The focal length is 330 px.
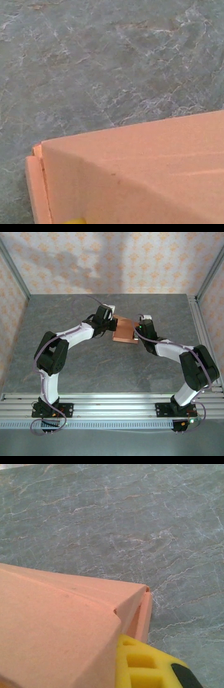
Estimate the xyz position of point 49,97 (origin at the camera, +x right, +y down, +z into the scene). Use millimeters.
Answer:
(-40, -10, 207)

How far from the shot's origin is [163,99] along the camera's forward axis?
0.768 feet

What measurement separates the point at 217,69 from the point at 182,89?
0.129ft

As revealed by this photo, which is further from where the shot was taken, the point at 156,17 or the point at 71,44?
the point at 156,17

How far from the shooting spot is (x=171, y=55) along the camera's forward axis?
250 millimetres

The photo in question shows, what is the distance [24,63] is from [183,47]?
0.406ft

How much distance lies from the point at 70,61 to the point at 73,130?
0.159 ft

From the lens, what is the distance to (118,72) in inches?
9.04

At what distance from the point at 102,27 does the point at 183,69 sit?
69 millimetres

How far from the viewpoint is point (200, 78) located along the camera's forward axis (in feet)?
0.825

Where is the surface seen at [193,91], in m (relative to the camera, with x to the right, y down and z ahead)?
(0.060, -0.015, 0.245)

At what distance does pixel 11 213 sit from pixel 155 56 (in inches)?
5.84

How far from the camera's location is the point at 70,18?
9.13 inches

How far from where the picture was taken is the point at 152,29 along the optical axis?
0.253 meters

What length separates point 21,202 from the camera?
0.591ft

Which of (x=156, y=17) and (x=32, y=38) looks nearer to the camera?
(x=32, y=38)

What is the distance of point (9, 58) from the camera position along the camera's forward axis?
20.6cm

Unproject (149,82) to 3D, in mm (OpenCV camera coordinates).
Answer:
(26, -21, 235)

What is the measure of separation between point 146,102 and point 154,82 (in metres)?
0.018

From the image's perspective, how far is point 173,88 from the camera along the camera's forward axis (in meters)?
0.240
